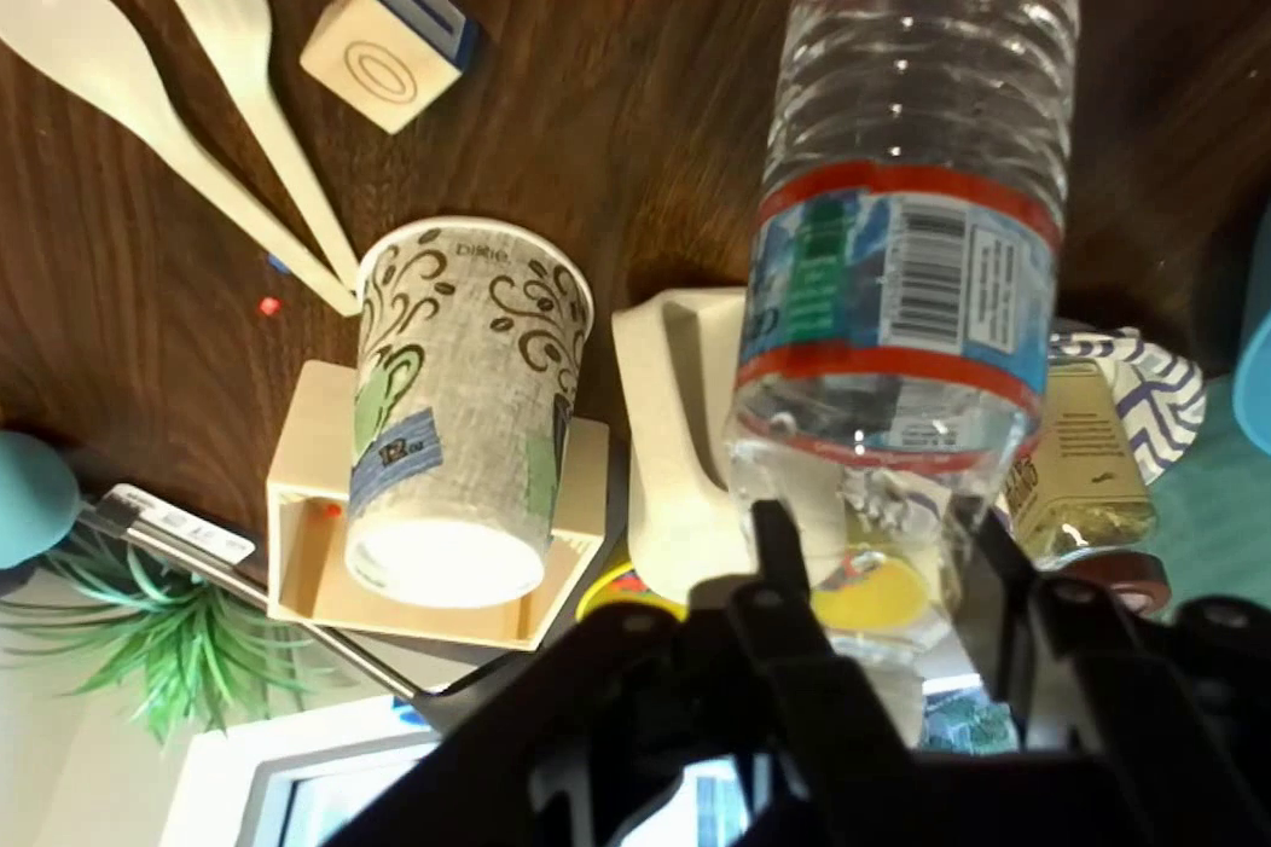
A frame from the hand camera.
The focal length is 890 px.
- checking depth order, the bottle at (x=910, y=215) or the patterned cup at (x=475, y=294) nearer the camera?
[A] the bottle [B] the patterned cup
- A
